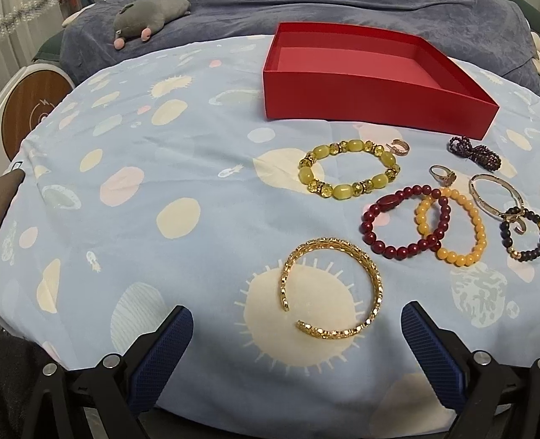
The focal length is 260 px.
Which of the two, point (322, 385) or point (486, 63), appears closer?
point (322, 385)

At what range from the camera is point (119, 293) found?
5.61 inches

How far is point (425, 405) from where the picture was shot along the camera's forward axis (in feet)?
0.29

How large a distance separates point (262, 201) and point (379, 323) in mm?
107

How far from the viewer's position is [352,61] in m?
0.32

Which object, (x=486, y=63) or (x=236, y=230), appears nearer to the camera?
(x=236, y=230)

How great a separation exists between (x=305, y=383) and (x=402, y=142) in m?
0.20

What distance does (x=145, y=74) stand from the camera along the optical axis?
14.32 inches

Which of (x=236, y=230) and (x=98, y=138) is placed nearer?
(x=236, y=230)

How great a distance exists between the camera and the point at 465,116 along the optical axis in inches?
7.44

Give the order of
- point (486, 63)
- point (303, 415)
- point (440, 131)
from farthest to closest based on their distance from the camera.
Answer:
point (486, 63), point (440, 131), point (303, 415)

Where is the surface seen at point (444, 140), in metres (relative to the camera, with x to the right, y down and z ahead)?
(0.170, -0.081, 0.205)

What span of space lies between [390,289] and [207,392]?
0.381 ft

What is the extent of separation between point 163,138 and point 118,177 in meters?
0.06

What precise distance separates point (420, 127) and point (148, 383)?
0.28 m

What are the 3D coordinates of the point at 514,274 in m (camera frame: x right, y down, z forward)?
(0.176, 0.039, 0.121)

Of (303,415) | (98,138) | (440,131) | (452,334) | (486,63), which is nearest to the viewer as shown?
(452,334)

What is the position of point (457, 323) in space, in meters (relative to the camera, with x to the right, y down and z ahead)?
(0.109, 0.061, 0.113)

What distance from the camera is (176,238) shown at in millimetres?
164

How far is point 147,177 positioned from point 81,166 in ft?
0.38

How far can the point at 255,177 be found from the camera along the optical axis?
189mm

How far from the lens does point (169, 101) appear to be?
0.28 m

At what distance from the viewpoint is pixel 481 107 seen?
0.17m
